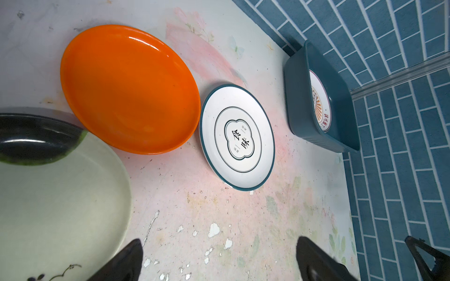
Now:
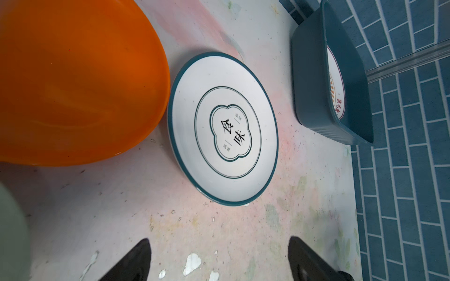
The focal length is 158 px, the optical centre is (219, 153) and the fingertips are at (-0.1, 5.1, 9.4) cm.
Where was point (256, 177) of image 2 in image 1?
[258, 172]
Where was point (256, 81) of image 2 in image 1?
[257, 102]
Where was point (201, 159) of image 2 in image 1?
[219, 157]
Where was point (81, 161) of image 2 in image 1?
[150, 153]
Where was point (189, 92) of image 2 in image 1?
[211, 111]
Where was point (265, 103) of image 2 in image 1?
[264, 118]
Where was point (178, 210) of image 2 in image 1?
[204, 191]
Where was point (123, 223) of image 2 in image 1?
[172, 195]
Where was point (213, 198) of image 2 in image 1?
[228, 184]
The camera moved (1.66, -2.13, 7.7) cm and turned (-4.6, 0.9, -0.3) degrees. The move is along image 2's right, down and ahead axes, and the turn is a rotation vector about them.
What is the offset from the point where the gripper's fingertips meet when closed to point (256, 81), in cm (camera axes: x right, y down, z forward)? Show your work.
Same point in image 1: (257, 102)
Lens distortion: small
Without the rotation = (257, 102) rotated by (4.6, -0.9, 0.3) degrees = (256, 88)
Disparity in y = 88 - 81 = 7 px, too small to triangulate
Depth ≈ 23.6 cm
Right of the camera ≈ 5.7 cm
Down from the camera ≈ -10.1 cm
Offset = (right, down, depth) - fingertips = (5.7, -10.1, 23.6) - (-0.1, 5.1, 9.4) = (5.8, -15.2, 14.2) cm
Would the fingertips close on that exact spot? no
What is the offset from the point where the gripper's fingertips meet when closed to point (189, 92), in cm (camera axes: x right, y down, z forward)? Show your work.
Same point in image 1: (211, 111)
Lens distortion: small
Without the rotation = (211, 111) rotated by (4.6, -0.9, 0.3) degrees = (209, 97)
Disparity in x = 209 - 189 = 20 px
Pixels from centre = 209 - 219 = -10 px
Depth = (focal length * move right - pixels from centre * move ahead) / disparity = (158 * 1.66 - (-10) * 7.7) / 20 = (262.28 - (-77)) / 20 = 339.28 / 20 = 17.0 cm
Right of the camera ≈ -3.1 cm
Down from the camera ≈ -6.1 cm
Offset = (right, down, depth) - fingertips = (-3.1, -6.1, 17.0) - (-0.1, 5.1, 9.4) = (-3.0, -11.2, 7.6) cm
Would the fingertips close on that exact spot? no
